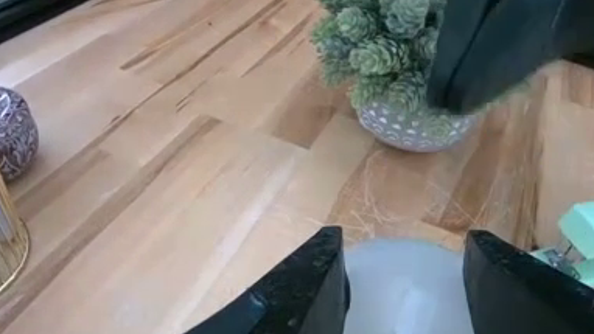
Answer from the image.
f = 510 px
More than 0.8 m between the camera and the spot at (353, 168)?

no

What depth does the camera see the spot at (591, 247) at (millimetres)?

About 252 mm from the camera.

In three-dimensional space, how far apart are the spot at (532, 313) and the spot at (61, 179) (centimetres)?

The distance is about 29.9 cm.

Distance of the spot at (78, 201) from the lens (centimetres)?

The spot at (78, 201) sits about 30.1 cm away.

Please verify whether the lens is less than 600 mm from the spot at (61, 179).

yes

